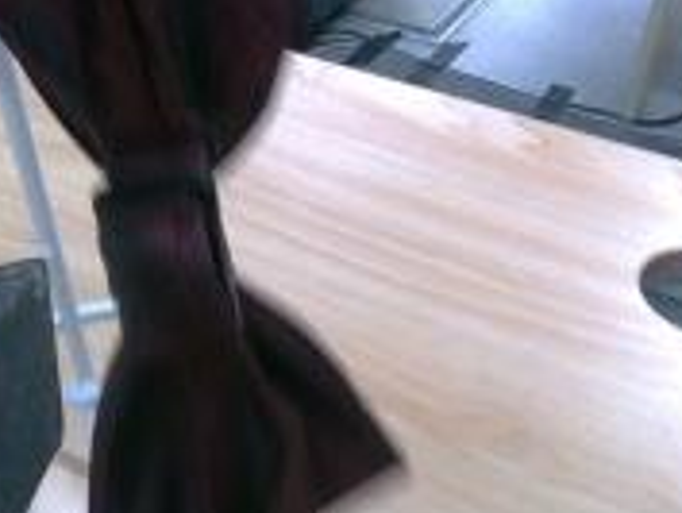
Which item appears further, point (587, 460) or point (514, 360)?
point (514, 360)

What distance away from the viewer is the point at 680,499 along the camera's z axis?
266 millimetres

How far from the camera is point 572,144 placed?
1.317 feet

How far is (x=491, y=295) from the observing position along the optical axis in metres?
0.330

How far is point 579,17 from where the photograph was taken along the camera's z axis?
171.4 centimetres

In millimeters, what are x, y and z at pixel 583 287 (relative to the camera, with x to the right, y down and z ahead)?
(96, 12, 334)

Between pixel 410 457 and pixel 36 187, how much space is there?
5.75 inches

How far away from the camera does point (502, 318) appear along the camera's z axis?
0.321 m

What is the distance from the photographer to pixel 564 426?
0.285 m

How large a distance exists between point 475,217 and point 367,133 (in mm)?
77

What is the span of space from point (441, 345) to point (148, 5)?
0.718 ft

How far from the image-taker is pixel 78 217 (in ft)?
1.189

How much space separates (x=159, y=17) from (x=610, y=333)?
0.246 m

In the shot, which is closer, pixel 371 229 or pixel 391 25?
pixel 371 229

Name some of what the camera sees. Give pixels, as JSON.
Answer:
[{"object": "bow tie", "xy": [171, 241]}]

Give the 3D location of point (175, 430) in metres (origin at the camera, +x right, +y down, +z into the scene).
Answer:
(-0.023, 0.024, 0.115)

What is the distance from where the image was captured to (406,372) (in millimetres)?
302

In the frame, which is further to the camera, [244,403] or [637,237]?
[637,237]
